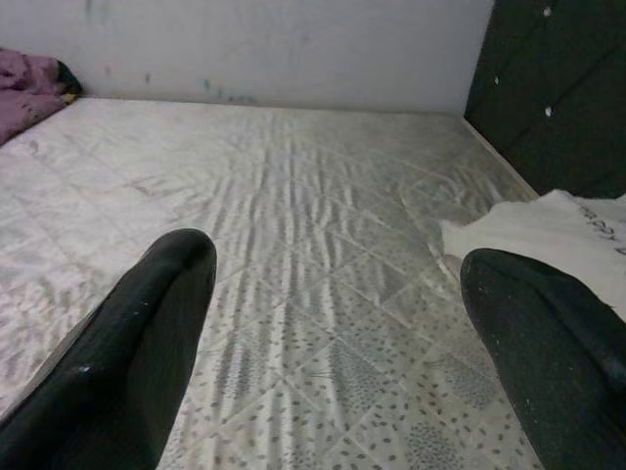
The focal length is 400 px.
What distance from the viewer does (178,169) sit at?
3.009ft

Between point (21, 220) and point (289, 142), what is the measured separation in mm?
622

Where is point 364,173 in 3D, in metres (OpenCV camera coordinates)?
(0.117, -0.144, 0.952)

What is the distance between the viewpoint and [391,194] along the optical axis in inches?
34.84

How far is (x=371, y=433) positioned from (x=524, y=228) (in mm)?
370

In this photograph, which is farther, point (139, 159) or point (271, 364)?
point (139, 159)

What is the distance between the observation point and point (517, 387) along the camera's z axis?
0.267 ft

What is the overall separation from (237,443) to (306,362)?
130 millimetres

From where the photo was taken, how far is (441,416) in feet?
1.56

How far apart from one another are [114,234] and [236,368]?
37.4 cm

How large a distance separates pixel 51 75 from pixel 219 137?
54.8cm

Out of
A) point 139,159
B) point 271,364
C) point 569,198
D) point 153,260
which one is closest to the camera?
point 153,260

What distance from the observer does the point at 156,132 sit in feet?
3.53

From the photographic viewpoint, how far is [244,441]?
0.44 meters

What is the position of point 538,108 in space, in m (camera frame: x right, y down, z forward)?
(0.521, -0.293, 0.924)

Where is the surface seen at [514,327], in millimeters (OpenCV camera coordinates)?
(41, 19, 81)

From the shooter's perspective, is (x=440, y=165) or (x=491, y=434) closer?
(x=491, y=434)

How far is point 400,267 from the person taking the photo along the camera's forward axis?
0.69 meters

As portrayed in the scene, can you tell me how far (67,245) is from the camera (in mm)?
684

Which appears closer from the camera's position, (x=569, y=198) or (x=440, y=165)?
(x=569, y=198)

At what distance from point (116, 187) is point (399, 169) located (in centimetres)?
64.7

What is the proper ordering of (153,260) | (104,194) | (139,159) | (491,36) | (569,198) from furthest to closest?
1. (491,36)
2. (139,159)
3. (104,194)
4. (569,198)
5. (153,260)

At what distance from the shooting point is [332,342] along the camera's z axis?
55.2 cm
